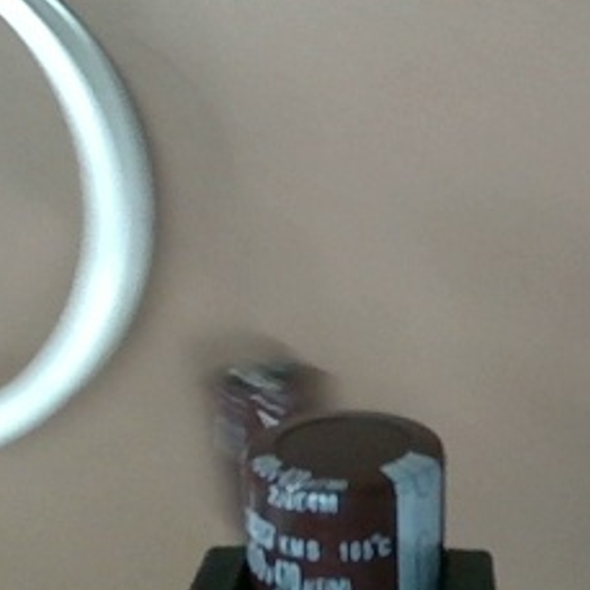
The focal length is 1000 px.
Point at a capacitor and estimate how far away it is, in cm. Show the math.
Position in the image: (341, 586)
Edges: (251, 588), (441, 588)
Span in the image = 441 − 251 = 190 px
Actual span ≈ 2.8 cm
Distance from the camera = focal length × actual span / span in the image = 1000 × 2.8 / 190 = 14.7 cm
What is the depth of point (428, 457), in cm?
14.7
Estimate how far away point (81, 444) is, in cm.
32.9
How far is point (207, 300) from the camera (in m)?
0.315
